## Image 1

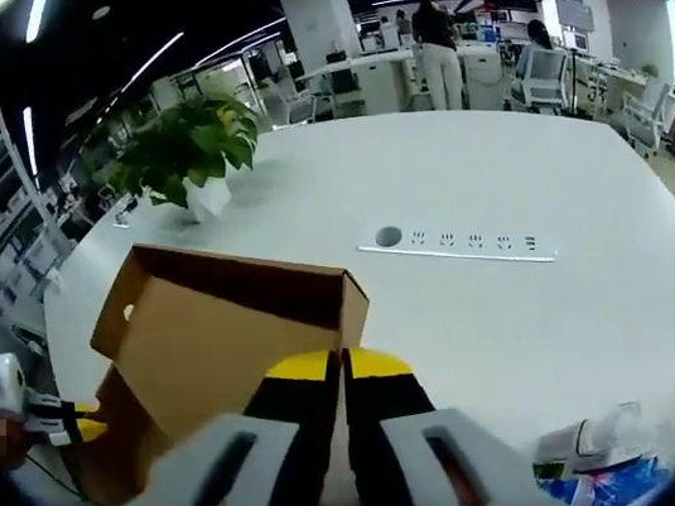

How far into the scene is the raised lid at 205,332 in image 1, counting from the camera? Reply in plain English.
The depth of the raised lid at 205,332 in image 1 is 19.5 cm.
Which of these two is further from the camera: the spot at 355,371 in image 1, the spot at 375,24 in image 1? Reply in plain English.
In terms of distance to the camera, between the spot at 355,371 in image 1 and the spot at 375,24 in image 1 the larger belongs to the spot at 375,24 in image 1.
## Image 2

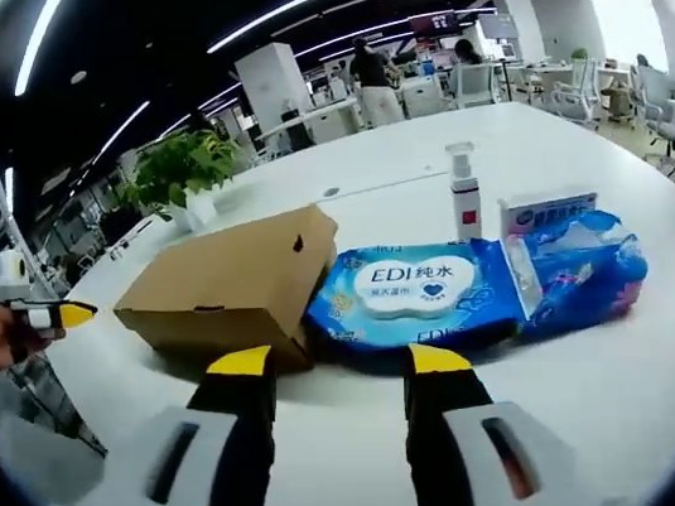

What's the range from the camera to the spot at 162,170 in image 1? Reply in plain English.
The spot at 162,170 in image 1 appears at a camera distance of 43.0 cm.
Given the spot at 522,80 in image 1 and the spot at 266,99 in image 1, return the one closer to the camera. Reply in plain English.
Weighing the spot at 522,80 in image 1 against the spot at 266,99 in image 1 for camera distance, the nearer is the spot at 522,80 in image 1.
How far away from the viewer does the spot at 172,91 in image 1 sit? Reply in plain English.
The spot at 172,91 in image 1 lies at roughly 415.9 cm from the camera.
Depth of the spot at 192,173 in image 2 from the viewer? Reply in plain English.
Along the camera's viewing axis, the spot at 192,173 in image 2 is 62.6 cm out.
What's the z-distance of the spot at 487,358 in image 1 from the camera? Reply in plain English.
The estimated depth of the spot at 487,358 in image 1 from the camera is 22.4 cm.
